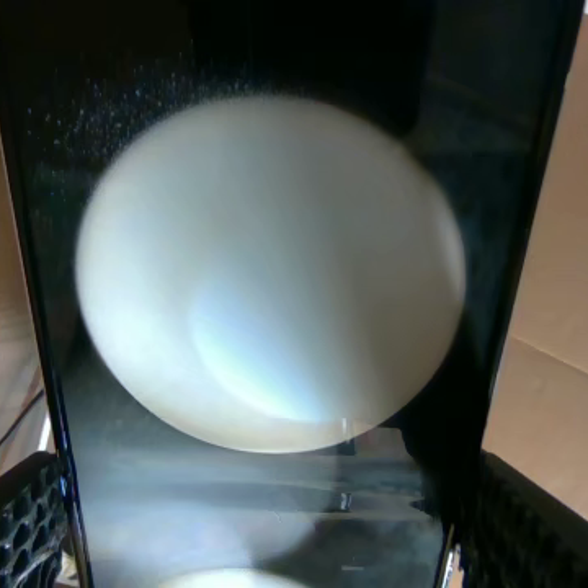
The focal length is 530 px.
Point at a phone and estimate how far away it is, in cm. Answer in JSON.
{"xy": [340, 515], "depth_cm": 9.4}
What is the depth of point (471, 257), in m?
0.075
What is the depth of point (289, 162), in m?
0.069
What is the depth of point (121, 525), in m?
0.097
